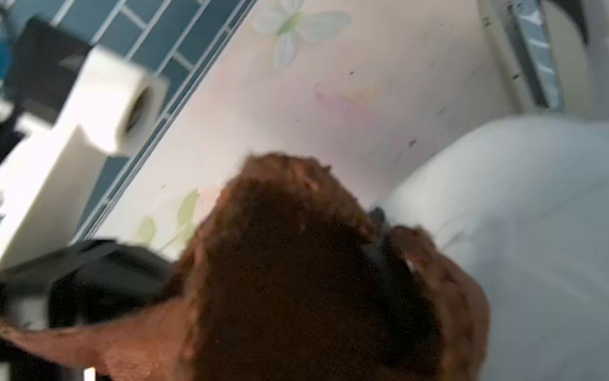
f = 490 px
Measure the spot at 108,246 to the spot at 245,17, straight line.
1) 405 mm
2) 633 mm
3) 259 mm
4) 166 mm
1) 405 mm
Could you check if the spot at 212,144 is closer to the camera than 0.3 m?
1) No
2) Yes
1) No
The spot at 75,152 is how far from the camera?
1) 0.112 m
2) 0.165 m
2) 0.165 m
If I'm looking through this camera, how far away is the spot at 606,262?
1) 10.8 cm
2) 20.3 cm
1) 10.8 cm
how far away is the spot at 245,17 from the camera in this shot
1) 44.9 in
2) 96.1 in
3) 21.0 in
3) 21.0 in
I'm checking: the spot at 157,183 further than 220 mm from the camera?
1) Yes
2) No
1) Yes
